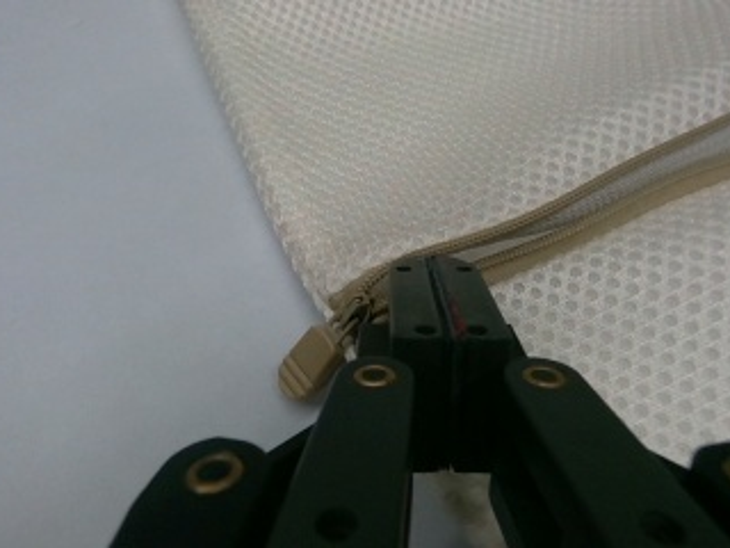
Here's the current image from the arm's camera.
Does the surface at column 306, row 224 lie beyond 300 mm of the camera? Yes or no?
no
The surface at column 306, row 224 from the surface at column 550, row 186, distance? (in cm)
5.6 cm
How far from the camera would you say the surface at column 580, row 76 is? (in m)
0.142 m
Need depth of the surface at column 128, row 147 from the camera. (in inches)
6.1 in
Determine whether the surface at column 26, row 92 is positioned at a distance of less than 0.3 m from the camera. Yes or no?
yes
